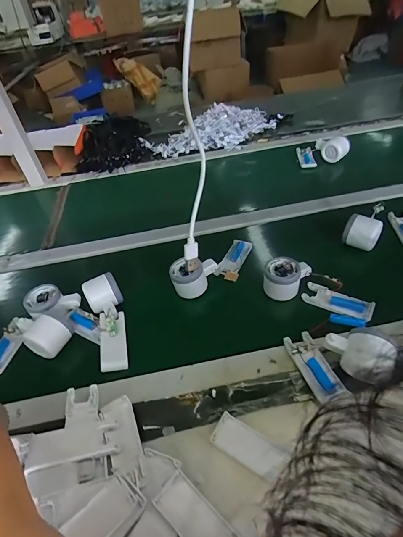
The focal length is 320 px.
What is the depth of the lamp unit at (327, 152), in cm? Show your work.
Edge pixels: (297, 157), (350, 146)
True size ≈ 14.7 cm
Size in pixels = √((350 - 297)² + (157 - 146)²) = 54 px
Distance from the camera = focal length × true size / size in pixels = 320 × 14.7 / 54 = 87.1 cm
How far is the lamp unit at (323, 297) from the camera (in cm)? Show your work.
Edge pixels: (264, 272), (373, 311)
True size ≈ 19.2 cm
Size in pixels = √((373 - 264)² + (311 - 272)²) = 116 px
Distance from the camera = focal length × true size / size in pixels = 320 × 19.2 / 116 = 53.0 cm
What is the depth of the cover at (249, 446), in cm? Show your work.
Edge pixels: (216, 425), (282, 469)
True size ≈ 9.1 cm
Size in pixels = √((282 - 216)² + (469 - 425)²) = 79 px
Distance from the camera = focal length × true size / size in pixels = 320 × 9.1 / 79 = 36.9 cm
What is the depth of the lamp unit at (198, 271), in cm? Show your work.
Edge pixels: (171, 282), (252, 247)
True size ≈ 16.2 cm
Size in pixels = √((252 - 171)² + (282 - 247)²) = 88 px
Distance from the camera = focal length × true size / size in pixels = 320 × 16.2 / 88 = 58.9 cm
